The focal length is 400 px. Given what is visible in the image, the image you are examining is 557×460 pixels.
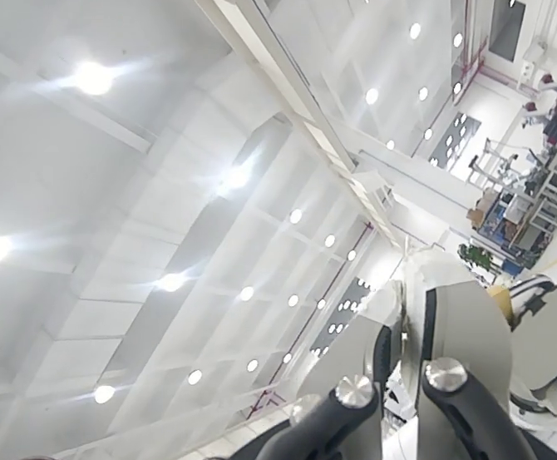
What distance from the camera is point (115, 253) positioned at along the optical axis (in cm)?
376.0

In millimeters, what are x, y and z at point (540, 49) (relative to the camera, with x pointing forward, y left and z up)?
(6102, -4309, 3081)

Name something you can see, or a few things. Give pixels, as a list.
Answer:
- lock (500, 296)

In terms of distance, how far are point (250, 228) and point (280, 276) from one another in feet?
4.14

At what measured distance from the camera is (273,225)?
5242mm

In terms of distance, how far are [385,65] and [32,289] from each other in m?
4.53

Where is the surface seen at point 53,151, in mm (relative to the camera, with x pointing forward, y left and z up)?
(3029, 1427, 498)

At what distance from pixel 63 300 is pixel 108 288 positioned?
39.2 cm

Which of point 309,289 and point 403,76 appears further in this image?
point 309,289

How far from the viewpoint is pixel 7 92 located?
2651 millimetres

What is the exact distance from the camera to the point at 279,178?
4.97 m

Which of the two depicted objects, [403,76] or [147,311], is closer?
[147,311]

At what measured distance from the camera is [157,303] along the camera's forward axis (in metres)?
4.65

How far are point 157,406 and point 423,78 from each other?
588.8 cm

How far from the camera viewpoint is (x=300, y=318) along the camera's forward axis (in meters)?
7.01

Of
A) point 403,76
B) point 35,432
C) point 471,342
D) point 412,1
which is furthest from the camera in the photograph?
point 403,76

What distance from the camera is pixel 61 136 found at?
9.907 feet

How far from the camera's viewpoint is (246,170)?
4546mm
